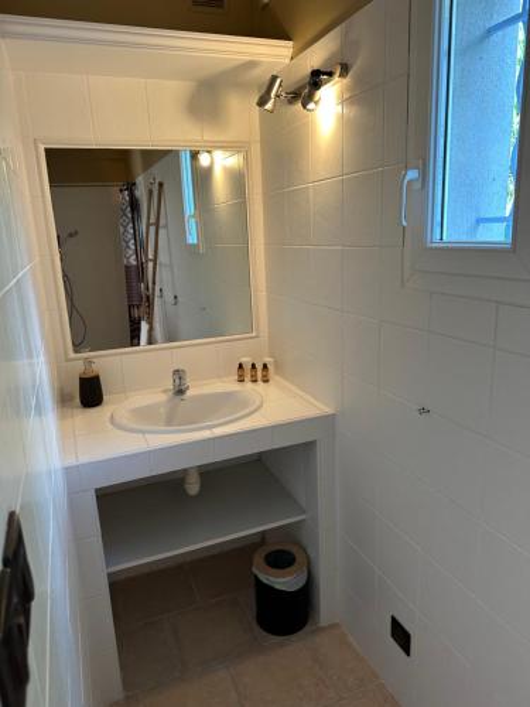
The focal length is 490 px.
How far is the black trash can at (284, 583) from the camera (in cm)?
190.3
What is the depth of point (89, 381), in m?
1.946
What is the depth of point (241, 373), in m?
2.207
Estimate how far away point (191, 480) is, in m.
1.963
